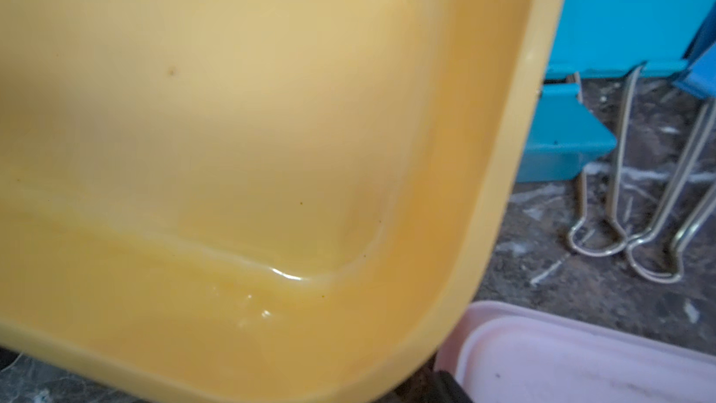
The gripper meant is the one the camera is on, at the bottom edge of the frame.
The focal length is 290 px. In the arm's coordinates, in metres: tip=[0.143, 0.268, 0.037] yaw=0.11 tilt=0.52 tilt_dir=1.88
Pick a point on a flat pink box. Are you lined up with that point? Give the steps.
Flat pink box: pixel (605, 392)
Going straight down, the gripper lands at: (351, 355)
Offset right in the picture ≈ 0.080 m
Offset up in the picture ≈ 0.004 m
Picture right, in the arm's axes = (cos(yaw), sin(yaw)) = (cos(0.11), sin(0.11)) = (0.994, 0.110)
Picture up, in the arm's axes = (-sin(yaw), cos(yaw)) = (-0.110, 0.994)
Move = offset right × picture right + offset up × picture up = 0.080 × (0.994, 0.110) + 0.004 × (-0.110, 0.994) = (0.079, 0.013) m
Target = tip + move = (0.143, 0.268) + (0.079, 0.013) = (0.222, 0.281) m
Length of the move = √(0.079² + 0.013²) = 0.080 m
Lined up (within 0.02 m)? 0.080 ≥ 0.02, so no
